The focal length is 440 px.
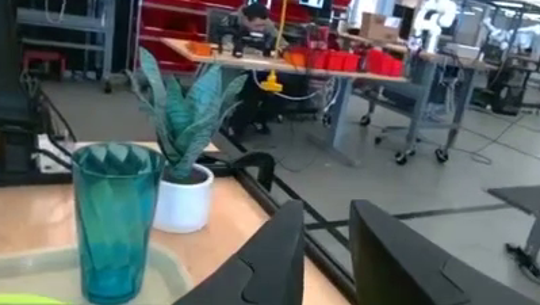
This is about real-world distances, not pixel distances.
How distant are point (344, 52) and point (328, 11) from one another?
1276 millimetres

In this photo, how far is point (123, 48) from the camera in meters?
4.19

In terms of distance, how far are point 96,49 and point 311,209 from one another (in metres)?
2.75

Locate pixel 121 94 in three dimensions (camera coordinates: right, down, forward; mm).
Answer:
(-1419, -558, 4185)

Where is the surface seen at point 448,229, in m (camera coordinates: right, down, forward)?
(1.078, 0.464, 2.599)

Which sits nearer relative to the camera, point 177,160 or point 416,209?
point 177,160

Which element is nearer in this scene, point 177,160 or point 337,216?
point 177,160

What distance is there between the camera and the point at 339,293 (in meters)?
0.53

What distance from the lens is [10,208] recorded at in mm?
591

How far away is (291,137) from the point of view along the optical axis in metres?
3.87

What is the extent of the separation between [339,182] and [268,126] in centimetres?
116.0

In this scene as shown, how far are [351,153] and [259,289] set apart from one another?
12.022ft

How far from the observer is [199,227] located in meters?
0.63

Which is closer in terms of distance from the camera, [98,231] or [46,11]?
[98,231]

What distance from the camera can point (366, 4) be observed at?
5.23 m

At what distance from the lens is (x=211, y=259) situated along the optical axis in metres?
0.56

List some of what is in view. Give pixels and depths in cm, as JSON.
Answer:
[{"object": "teal cup", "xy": [115, 221], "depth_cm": 42.0}]

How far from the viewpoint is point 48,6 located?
3.88 m
